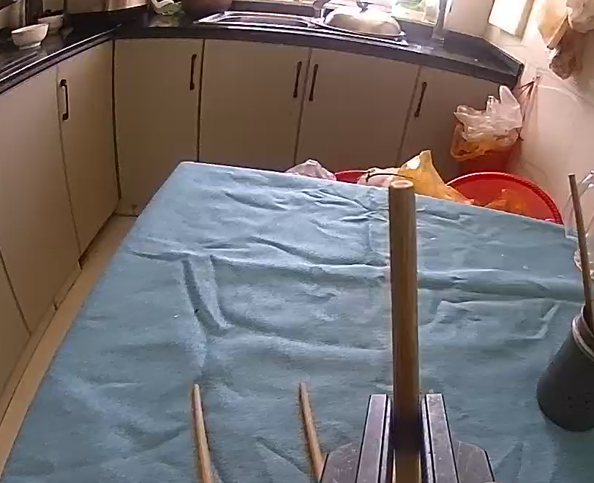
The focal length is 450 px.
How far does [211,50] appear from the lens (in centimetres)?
144.0

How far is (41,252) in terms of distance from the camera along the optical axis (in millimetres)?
1245

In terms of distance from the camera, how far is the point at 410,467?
107 millimetres

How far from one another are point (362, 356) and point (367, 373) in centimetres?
1.9

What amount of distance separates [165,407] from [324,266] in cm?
23.4

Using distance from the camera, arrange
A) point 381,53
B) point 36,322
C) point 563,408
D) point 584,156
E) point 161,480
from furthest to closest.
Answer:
1. point 381,53
2. point 36,322
3. point 584,156
4. point 563,408
5. point 161,480

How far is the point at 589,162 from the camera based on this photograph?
0.880 m

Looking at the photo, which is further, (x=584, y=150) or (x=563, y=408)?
(x=584, y=150)

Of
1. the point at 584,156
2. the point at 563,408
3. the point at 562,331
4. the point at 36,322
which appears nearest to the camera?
the point at 563,408

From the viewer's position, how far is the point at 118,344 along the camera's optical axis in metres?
0.374

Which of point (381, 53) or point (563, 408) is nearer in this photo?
point (563, 408)

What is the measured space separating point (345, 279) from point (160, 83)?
133.3 centimetres

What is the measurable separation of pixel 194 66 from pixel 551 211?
1227 millimetres

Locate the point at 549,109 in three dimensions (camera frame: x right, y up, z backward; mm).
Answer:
(700, 405, -1114)

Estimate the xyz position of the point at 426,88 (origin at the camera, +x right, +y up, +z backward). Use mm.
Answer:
(416, 532, -1432)

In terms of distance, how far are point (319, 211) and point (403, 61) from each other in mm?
1035

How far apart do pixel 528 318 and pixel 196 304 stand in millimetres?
356

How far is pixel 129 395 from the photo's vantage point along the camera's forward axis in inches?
13.08

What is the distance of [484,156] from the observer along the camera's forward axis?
1.313 m

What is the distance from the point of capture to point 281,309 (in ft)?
1.407

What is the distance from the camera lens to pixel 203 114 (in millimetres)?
1572

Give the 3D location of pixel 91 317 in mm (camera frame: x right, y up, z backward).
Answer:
(-200, -65, -395)

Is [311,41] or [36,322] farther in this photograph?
[311,41]
